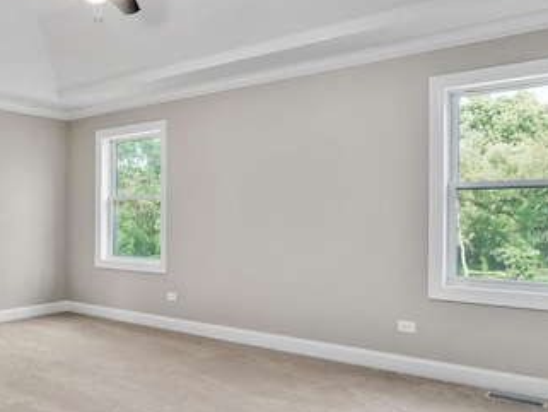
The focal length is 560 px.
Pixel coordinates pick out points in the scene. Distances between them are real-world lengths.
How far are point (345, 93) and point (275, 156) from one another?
0.83 metres

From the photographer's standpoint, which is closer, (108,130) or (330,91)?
(330,91)

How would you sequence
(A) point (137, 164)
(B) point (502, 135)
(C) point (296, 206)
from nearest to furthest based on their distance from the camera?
1. (B) point (502, 135)
2. (C) point (296, 206)
3. (A) point (137, 164)

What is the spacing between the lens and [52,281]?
6.66 metres

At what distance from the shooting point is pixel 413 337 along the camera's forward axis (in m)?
4.56

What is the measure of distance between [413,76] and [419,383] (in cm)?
233

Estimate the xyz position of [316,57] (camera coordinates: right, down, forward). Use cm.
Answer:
(33, -125, 490)

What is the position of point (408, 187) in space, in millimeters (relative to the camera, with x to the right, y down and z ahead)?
(1022, -140, 4610)

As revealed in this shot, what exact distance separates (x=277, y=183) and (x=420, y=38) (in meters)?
1.67

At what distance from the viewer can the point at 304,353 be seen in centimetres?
504

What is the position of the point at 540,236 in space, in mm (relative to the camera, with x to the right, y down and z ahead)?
(1802, 220, 4206)

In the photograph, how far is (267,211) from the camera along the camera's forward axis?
17.4 feet

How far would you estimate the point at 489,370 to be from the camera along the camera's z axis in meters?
4.27

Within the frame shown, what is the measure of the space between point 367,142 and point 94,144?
3.44m

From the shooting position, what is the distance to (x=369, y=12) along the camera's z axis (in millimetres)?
4241

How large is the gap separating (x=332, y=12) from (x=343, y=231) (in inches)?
68.6

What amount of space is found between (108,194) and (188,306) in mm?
1814

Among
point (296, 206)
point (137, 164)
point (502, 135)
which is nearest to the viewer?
point (502, 135)

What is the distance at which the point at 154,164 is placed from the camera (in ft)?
20.6

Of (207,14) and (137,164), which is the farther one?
(137,164)

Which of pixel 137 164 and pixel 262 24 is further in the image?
pixel 137 164

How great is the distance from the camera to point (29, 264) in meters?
6.40

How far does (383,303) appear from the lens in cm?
469
